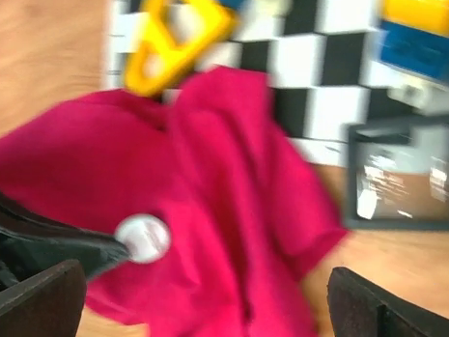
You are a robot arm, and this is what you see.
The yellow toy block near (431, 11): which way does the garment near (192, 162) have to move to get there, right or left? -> right
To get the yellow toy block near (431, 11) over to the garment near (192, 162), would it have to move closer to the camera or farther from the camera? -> farther
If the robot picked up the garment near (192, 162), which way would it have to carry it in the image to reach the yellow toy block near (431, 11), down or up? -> up
